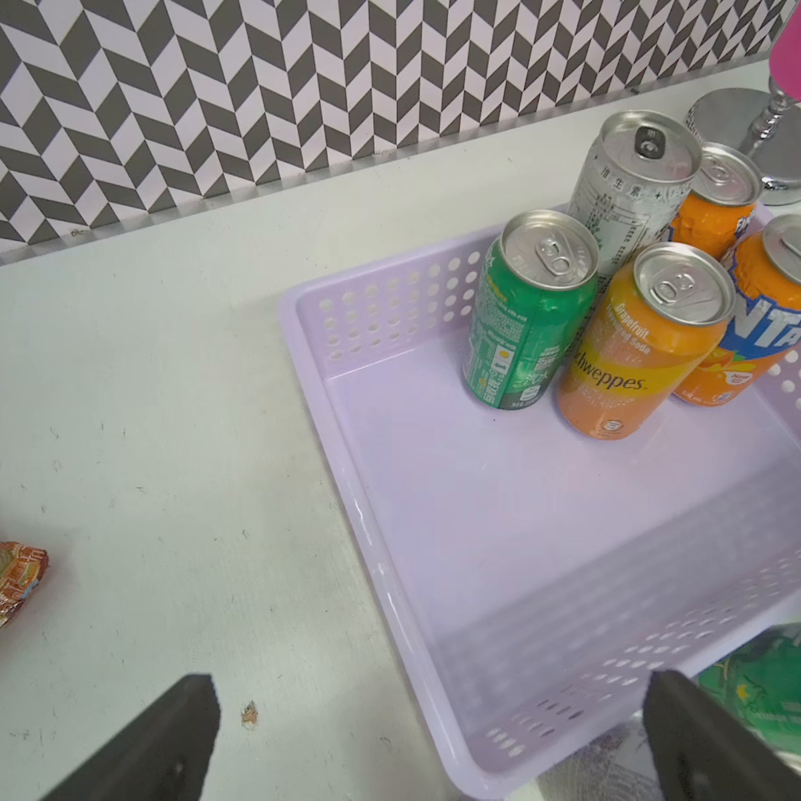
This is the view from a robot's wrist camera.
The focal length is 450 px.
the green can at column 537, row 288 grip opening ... 60 mm
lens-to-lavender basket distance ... 291 mm
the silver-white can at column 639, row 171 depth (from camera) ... 231 mm
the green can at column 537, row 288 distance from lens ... 239 mm
